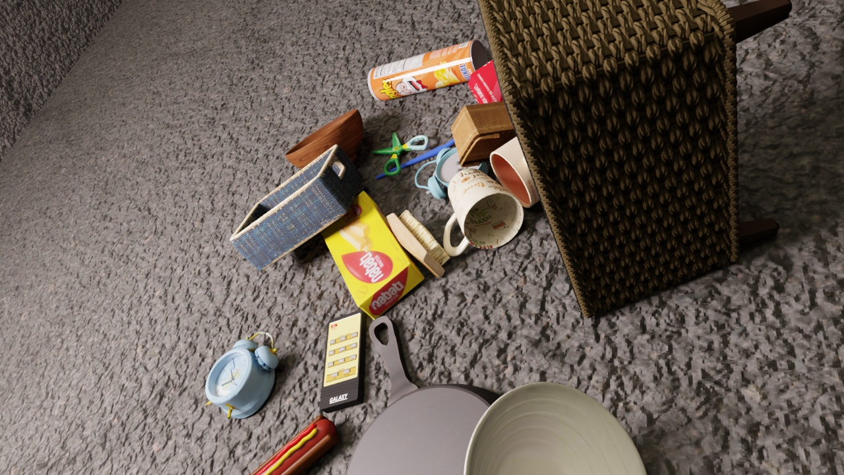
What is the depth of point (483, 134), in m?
0.787
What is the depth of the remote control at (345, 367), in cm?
78.8
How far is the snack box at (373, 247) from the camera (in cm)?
86.8
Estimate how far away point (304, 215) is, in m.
0.905
